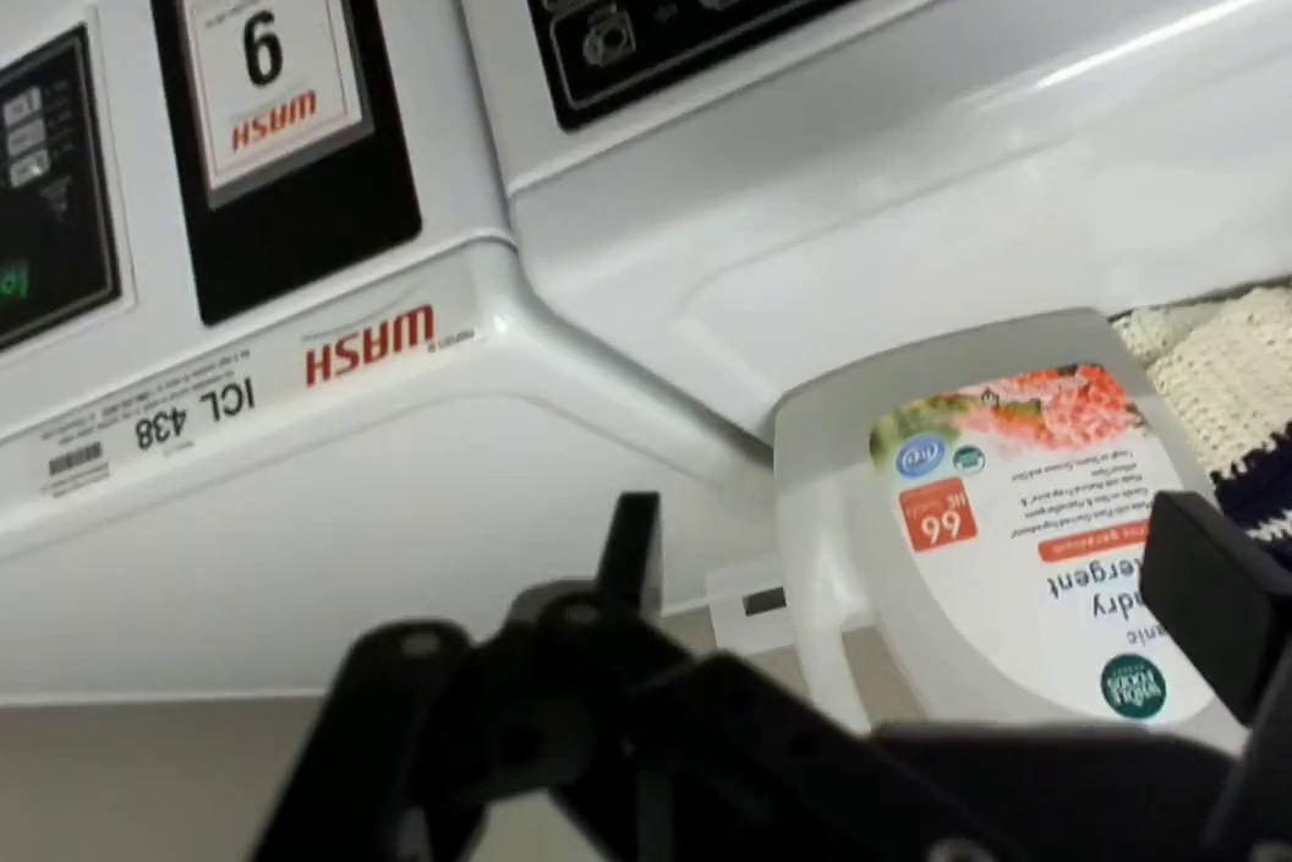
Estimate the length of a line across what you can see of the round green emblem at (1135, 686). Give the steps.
Real span ~ 2.3 cm
Opposite edges: (1101, 682), (1167, 691)
Apparent span = sqrt((1167 - 1101)**2 + (691 - 682)**2) = 67 px
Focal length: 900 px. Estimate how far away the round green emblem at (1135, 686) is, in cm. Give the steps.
Depth = focal length * real span / apparent span = 900 * 2.3 / 67 = 30.9 cm
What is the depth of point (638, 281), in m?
0.301
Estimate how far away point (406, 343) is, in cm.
32.5
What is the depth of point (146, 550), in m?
0.457
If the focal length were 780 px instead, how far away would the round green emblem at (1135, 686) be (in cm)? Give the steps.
Depth = focal length * real span / apparent span = 780 * 2.3 / 67 = 26.8 cm
